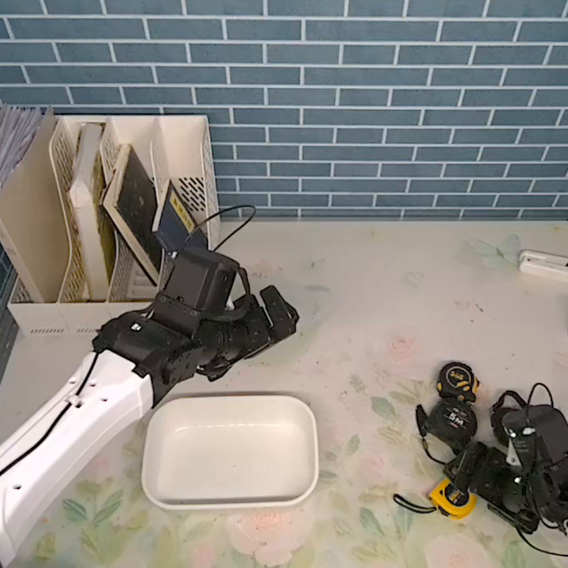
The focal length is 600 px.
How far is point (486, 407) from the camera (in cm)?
97.4
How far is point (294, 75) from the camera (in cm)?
102.3
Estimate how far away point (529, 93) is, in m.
1.05
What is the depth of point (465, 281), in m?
1.14
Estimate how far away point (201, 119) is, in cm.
102.1
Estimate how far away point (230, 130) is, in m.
1.10
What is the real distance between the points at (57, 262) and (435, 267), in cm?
68.9
